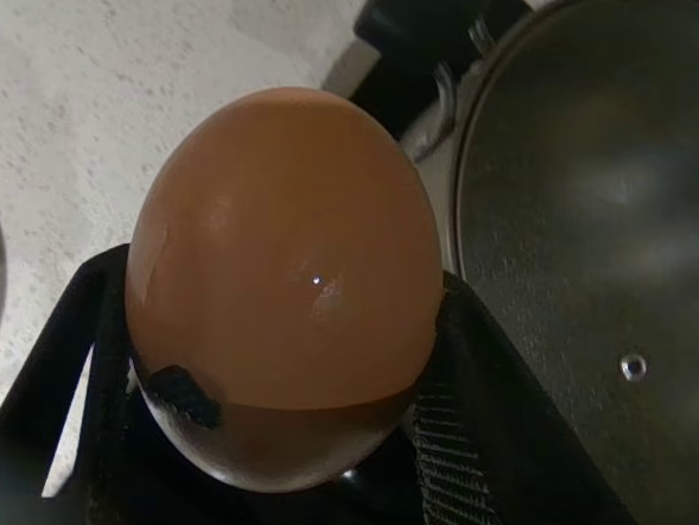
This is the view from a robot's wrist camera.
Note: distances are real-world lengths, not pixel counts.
### how far away is the spot at pixel (x=68, y=77) from the spot at pixel (x=91, y=196)
0.059 m

### Give me the depth of the spot at pixel (x=671, y=16).
0.360 m

### How far from the camera would you say the spot at pixel (x=87, y=140) is?
0.348 m

### how much farther is the spot at pixel (x=306, y=32) compared to the spot at pixel (x=609, y=14)
0.062 m

